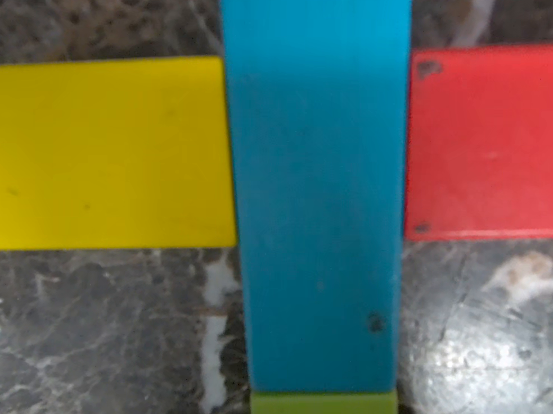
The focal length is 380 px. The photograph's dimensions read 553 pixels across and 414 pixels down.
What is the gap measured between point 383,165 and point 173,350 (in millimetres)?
65

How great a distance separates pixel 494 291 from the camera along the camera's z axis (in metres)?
0.078

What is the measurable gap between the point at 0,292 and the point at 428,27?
109 millimetres

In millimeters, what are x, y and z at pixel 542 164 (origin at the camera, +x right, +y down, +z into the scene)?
(44, -7, 58)

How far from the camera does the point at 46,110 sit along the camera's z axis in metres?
0.069

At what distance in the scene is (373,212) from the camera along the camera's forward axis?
0.211 ft

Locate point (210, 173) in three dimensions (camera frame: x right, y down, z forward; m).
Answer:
(-0.011, -0.005, 0.068)

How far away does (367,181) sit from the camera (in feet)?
0.208

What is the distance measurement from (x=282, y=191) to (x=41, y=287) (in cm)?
6.5

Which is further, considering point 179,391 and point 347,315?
point 179,391

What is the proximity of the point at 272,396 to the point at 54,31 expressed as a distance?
0.262 feet

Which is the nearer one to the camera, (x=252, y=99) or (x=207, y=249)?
(x=252, y=99)

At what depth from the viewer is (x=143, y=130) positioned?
68mm

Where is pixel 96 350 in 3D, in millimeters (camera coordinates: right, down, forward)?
(-43, 33, 95)

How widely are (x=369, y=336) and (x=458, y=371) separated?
3.2 centimetres

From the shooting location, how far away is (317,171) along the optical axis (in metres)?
0.064

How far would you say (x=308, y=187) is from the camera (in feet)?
0.213

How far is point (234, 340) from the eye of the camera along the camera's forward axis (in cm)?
8.9

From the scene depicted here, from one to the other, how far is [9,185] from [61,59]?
0.026m

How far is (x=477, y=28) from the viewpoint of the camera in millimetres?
69
